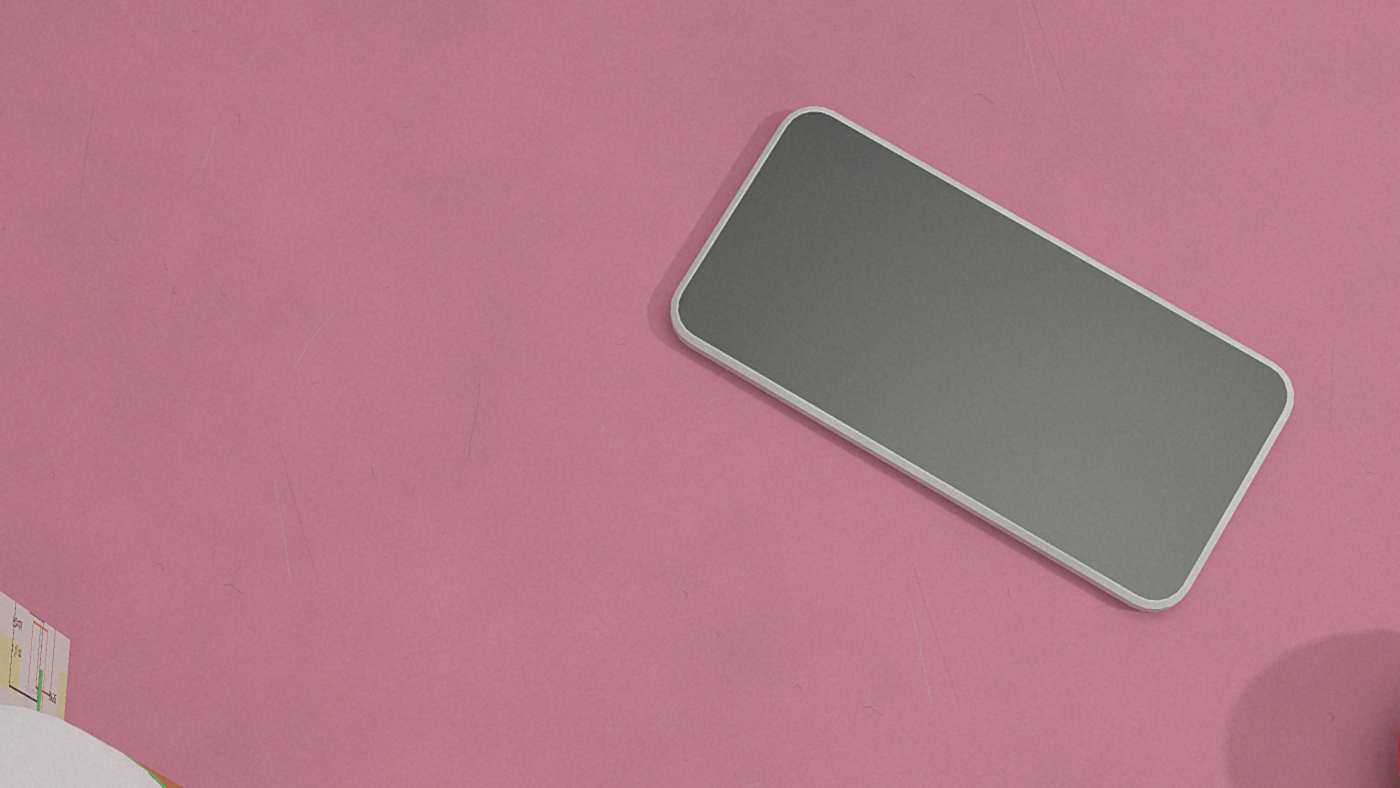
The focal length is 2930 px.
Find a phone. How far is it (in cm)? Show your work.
Position in the image: (983, 358)
Endpoints: (728, 208), (1237, 504)
Span in pixels = sqrt((1237 - 728)**2 + (504 - 208)**2) = 589 px
Real span ~ 15.3 cm
Depth = focal length * real span / span in pixels = 2930 * 15.3 / 589 = 76.1 cm
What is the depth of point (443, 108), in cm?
79.0
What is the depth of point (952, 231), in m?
0.773
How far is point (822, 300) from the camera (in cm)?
76.9
